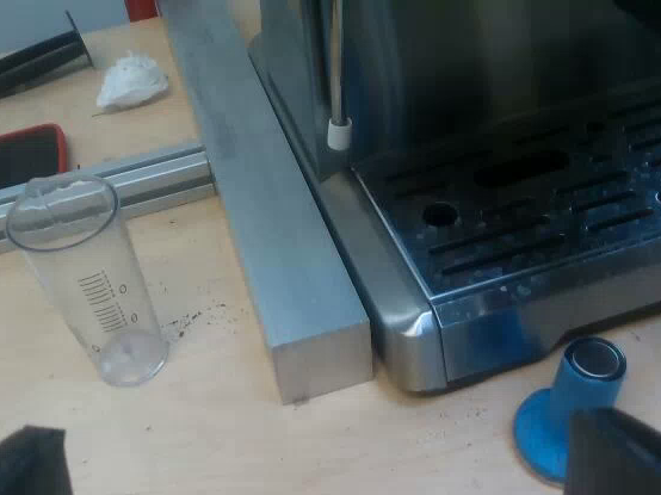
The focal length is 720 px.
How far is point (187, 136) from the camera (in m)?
0.566
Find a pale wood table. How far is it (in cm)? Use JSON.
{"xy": [199, 453], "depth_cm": 37.8}
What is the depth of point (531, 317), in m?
0.358
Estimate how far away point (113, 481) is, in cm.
37.3
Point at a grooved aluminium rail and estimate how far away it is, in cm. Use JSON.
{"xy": [166, 178], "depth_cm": 49.3}
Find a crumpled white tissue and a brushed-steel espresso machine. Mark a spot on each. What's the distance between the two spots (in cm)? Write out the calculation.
Crumpled white tissue: pixel (134, 81), depth ≈ 58.5 cm
Brushed-steel espresso machine: pixel (414, 322), depth ≈ 35.0 cm
Gap across the image ≈ 26.5 cm
Depth gap = 58.5 − 35.0 = 23.5 cm
Distance = √(gap across the image² + depth gap²) = √(26.5² + 23.5²) = 35.4 cm
